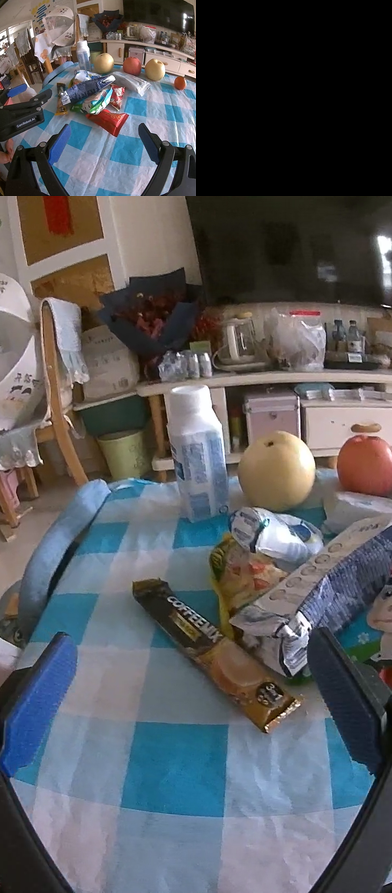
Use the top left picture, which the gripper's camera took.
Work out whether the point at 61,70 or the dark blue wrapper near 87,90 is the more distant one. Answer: The point at 61,70
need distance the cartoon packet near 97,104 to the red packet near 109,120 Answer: About 4.0 centimeters
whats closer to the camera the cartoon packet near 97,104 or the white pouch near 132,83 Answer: The cartoon packet
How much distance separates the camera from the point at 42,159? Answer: About 4.9 centimeters
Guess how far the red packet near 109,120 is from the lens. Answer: About 17.3 centimeters
